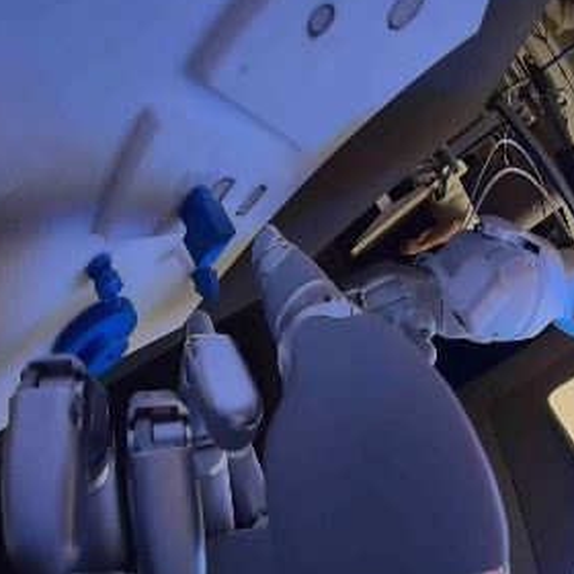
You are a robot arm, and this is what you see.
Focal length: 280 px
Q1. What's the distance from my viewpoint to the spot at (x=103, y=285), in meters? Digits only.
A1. 0.115

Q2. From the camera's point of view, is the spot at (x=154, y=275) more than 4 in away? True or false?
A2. True

